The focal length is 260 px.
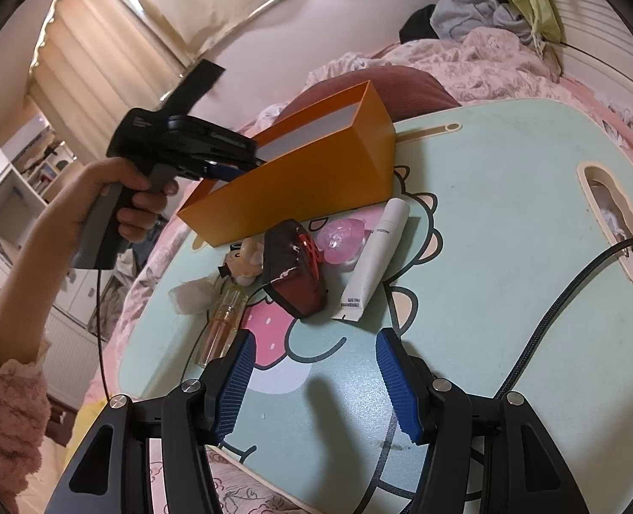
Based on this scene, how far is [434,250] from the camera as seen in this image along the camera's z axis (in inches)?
5.64

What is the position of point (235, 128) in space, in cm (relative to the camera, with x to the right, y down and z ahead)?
(-50.2, -80.9, 145.0)

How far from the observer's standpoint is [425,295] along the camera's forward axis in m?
0.128

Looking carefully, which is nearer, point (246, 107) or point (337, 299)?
point (337, 299)

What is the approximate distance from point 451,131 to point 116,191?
0.303 m

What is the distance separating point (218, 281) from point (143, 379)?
0.497 feet

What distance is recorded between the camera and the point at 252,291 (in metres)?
0.213

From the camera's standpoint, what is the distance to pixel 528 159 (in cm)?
13.8

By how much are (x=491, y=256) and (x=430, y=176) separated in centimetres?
9.1

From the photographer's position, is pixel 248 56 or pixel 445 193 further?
pixel 248 56

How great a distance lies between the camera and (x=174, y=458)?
1.65 inches

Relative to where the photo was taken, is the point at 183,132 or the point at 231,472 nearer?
the point at 231,472

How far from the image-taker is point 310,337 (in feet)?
0.497

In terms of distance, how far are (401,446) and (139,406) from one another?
103 mm

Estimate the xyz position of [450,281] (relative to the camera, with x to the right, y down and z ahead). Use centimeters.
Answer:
(7.1, 1.2, 12.5)

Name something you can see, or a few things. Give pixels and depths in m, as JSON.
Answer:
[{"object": "tray", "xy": [507, 215], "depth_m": 0.126}, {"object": "orange box", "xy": [316, 177], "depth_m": 0.192}]

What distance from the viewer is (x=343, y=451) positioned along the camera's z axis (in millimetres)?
96

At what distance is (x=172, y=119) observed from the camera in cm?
16.2
